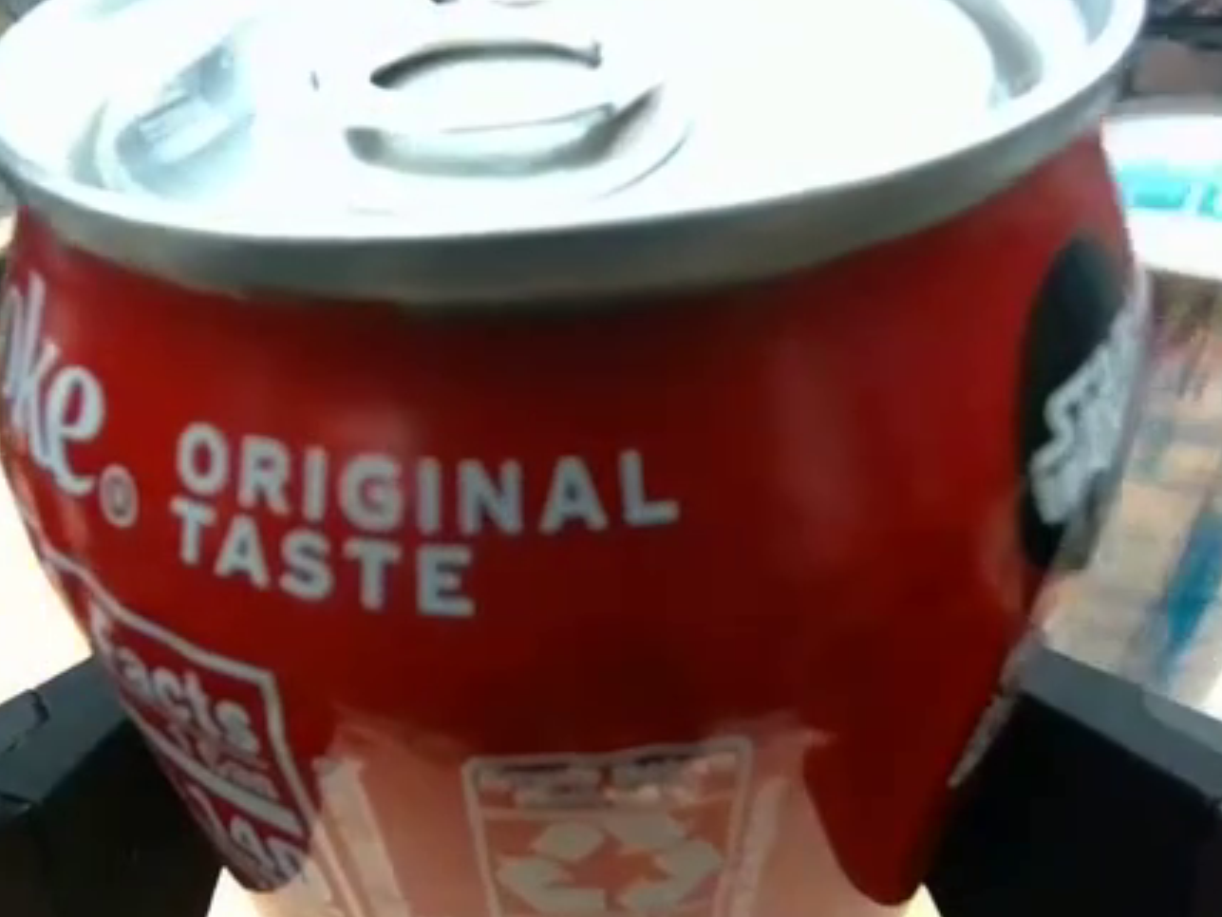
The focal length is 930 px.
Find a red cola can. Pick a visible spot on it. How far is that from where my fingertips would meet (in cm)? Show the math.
Where the fingertips would meet: pixel (565, 606), depth ≈ 10.9 cm
Red cola can: pixel (576, 300), depth ≈ 4.5 cm
Ahead = object depth - fingertip depth = 4.5 - 10.9 = -6.4 cm
Right of the fingertips ≈ -0.6 cm
Down from the fingertips ≈ -2.6 cm
Distance = √(ahead² + right² + down²) = √((-6.4)² + (-0.6)² + (-2.6)²) = 6.9 cm
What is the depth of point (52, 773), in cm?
6.3
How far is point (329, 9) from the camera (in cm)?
7.2
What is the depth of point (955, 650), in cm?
5.8
